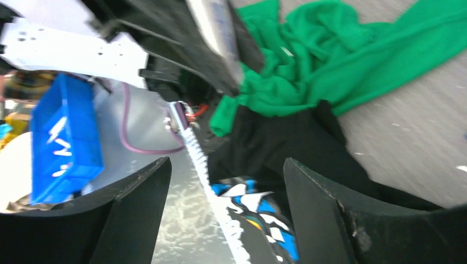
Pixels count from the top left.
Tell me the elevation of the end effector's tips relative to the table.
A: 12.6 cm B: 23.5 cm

B

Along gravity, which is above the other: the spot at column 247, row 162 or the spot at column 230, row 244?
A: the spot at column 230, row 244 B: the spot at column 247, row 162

B

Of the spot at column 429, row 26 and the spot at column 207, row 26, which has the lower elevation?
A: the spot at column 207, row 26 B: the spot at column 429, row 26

B

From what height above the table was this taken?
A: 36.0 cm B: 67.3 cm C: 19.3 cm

A

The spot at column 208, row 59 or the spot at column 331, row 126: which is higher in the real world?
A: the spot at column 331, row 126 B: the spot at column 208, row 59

B

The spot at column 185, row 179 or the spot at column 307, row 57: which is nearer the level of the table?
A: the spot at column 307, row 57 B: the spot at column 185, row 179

B

